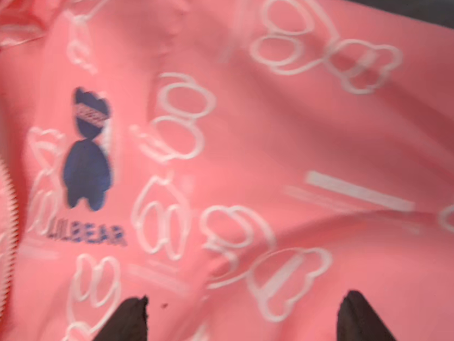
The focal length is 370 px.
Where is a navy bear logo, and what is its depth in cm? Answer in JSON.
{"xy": [87, 170], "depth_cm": 22.1}
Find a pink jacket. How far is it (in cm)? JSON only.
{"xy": [101, 122], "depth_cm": 21.1}
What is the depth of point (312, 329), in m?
0.147
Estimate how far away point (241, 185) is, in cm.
16.6
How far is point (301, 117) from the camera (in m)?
0.167
